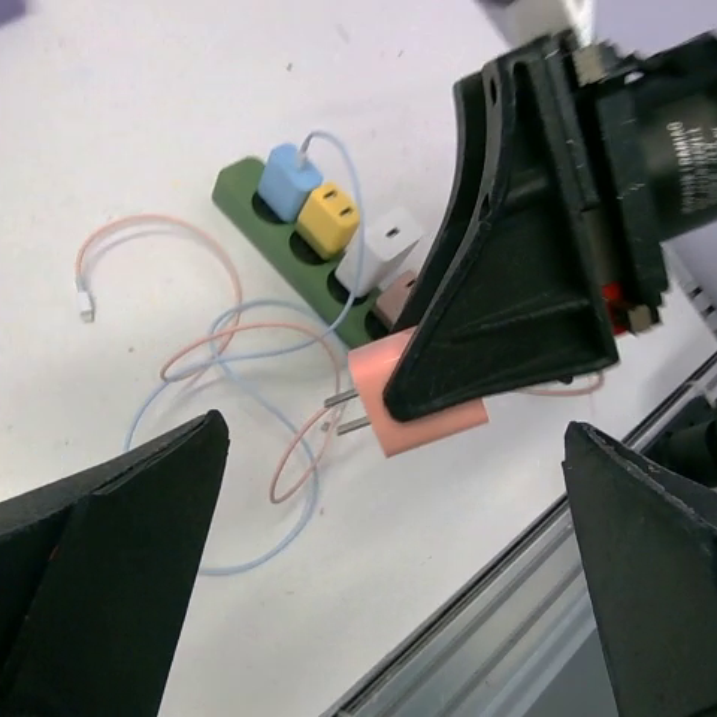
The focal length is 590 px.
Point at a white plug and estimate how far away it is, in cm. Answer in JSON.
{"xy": [392, 238], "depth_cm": 43.9}
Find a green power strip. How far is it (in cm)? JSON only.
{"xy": [311, 277], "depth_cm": 47.1}
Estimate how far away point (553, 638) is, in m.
0.473
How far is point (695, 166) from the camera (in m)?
0.177
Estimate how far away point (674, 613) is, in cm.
8.5
